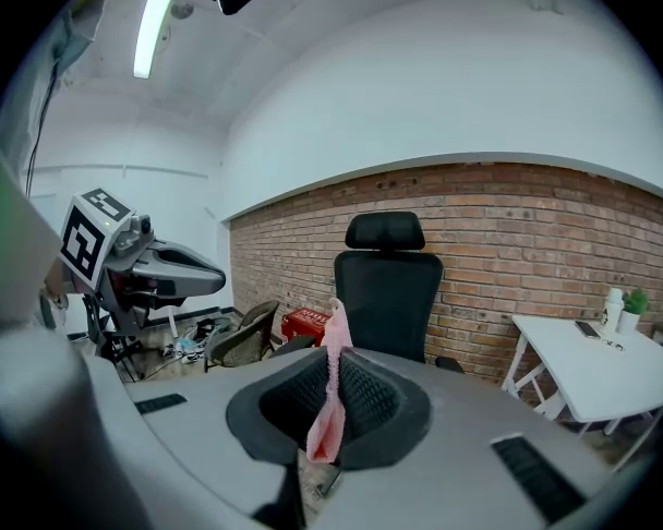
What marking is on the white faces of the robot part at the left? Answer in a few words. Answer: Black-and-white square marker patterns
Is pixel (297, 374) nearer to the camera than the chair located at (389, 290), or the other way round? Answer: Pixel (297, 374) is closer.
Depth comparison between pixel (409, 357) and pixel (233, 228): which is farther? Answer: Pixel (233, 228) sits farther back.
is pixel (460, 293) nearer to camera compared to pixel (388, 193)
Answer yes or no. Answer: yes
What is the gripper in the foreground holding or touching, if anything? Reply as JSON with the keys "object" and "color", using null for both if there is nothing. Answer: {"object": "cloth", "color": "pink"}
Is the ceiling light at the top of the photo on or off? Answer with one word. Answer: On
